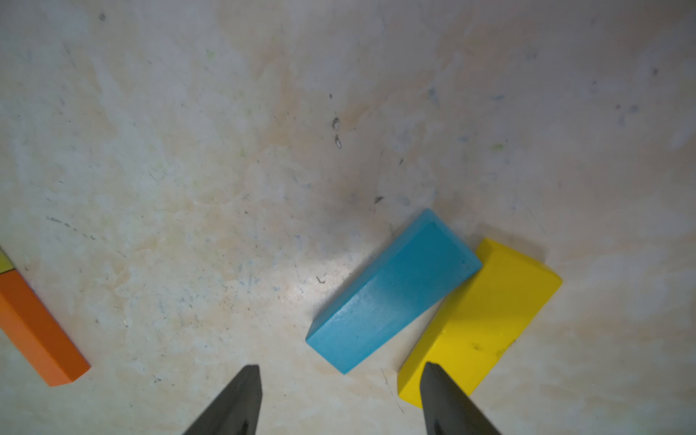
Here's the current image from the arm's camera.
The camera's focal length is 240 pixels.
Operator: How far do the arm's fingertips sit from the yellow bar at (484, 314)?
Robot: Estimated at 64 mm.
